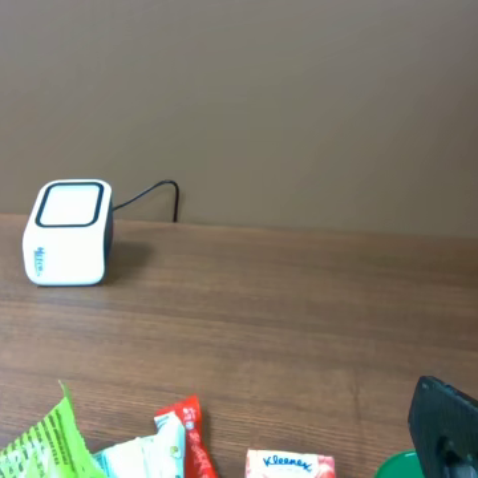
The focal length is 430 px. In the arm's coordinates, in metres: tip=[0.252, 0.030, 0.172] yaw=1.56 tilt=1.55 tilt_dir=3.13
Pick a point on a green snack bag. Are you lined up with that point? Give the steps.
Green snack bag: at (49, 453)
Spot straight below the gripper: below the image
Error right in the image ≈ -0.090 m
Error up in the image ≈ 0.099 m
Image right, in the arm's axes = (cos(yaw), sin(yaw)) = (cos(1.56), sin(1.56)) = (0.011, 1.000)
Image up, in the arm's axes = (-sin(yaw), cos(yaw)) = (-1.000, 0.011)
Move = error right × image right + error up × image up = -0.090 × (0.011, 1.000) + 0.099 × (-1.000, 0.011) = (-0.100, -0.089) m
New position = tip + move = (0.252, 0.030) + (-0.100, -0.089) = (0.152, -0.059) m
Length of the move = √((-0.100)² + (-0.089)²) = 0.134 m
Lined up (within 0.02 m)? 0.134 ≥ 0.02, so no
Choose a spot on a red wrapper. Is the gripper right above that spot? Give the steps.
Red wrapper: at (187, 409)
Spot straight below the gripper: below the image
Error right in the image ≈ -0.013 m
Error up in the image ≈ 0.160 m
Image right, in the arm's axes = (cos(yaw), sin(yaw)) = (cos(1.56), sin(1.56)) = (0.011, 1.000)
Image up, in the arm's axes = (-sin(yaw), cos(yaw)) = (-1.000, 0.011)
Move = error right × image right + error up × image up = -0.013 × (0.011, 1.000) + 0.160 × (-1.000, 0.011) = (-0.160, -0.011) m
New position = tip + move = (0.252, 0.030) + (-0.160, -0.011) = (0.092, 0.019) m
Length of the move = √((-0.160)² + (-0.011)²) = 0.160 m
Lined up (within 0.02 m)? 0.160 ≥ 0.02, so no
